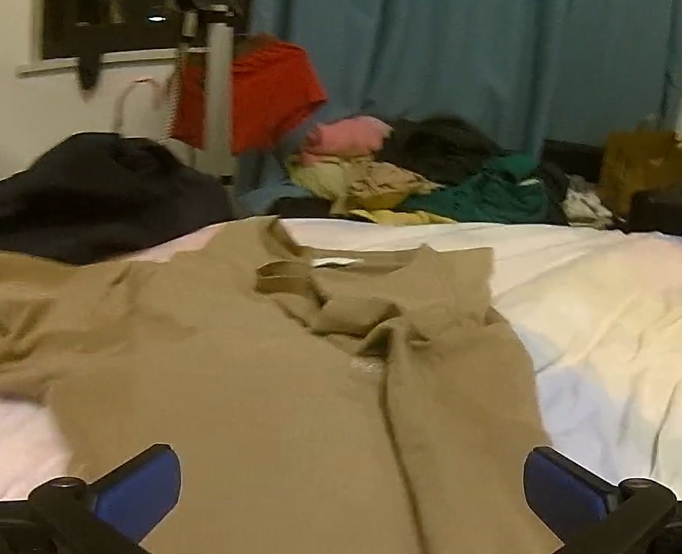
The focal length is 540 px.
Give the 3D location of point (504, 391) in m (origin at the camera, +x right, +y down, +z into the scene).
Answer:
(0.129, 0.089, 0.405)

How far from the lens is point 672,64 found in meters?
1.775

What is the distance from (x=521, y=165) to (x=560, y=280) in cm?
95.2

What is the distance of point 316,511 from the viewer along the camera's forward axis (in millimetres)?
295

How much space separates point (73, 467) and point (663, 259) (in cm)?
79.1

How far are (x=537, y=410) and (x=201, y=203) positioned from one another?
0.524m

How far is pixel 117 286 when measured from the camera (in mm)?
504

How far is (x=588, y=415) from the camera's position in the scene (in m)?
0.414

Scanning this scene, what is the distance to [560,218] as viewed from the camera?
1.366 meters

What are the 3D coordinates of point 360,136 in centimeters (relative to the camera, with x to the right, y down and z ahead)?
(5.8, -43.2, 162.4)

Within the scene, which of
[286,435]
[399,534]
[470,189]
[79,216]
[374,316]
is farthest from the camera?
[470,189]

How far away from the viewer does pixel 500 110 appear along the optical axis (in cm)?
179.1

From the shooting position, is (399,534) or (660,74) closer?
(399,534)

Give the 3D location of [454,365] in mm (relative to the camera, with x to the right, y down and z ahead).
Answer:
(92, 72, 430)

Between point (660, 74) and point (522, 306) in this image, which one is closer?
point (522, 306)

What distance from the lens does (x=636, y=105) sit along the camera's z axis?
1.853 meters

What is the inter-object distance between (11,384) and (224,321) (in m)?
0.199

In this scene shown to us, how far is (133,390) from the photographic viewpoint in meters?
0.377

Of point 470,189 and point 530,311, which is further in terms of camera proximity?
point 470,189

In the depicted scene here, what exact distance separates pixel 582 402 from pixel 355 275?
26.6cm

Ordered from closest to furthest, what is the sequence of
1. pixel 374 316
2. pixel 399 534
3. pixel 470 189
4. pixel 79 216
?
pixel 399 534 < pixel 374 316 < pixel 79 216 < pixel 470 189

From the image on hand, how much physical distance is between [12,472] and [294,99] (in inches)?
49.74

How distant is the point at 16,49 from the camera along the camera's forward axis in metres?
1.659
